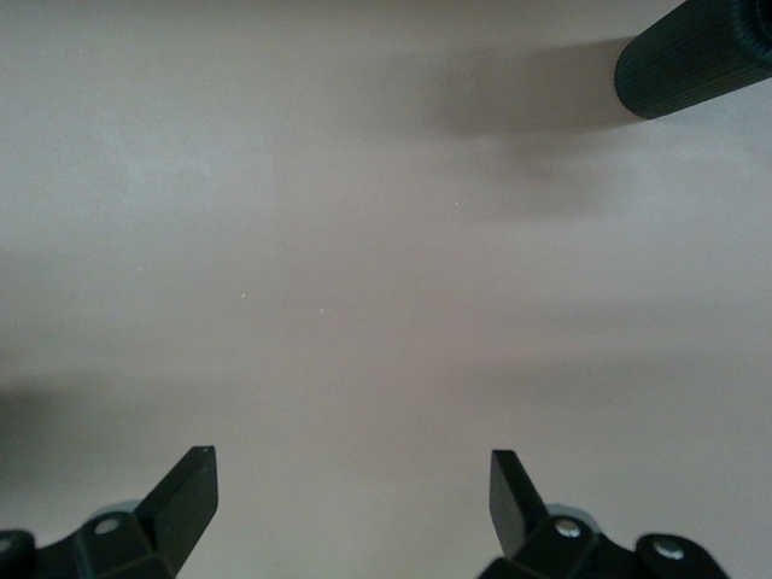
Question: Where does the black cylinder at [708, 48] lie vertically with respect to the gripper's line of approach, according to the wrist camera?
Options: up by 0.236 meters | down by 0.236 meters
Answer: up by 0.236 meters

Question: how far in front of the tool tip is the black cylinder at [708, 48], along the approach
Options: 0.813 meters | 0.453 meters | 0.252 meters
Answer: 0.252 meters

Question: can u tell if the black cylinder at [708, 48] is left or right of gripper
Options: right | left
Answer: right

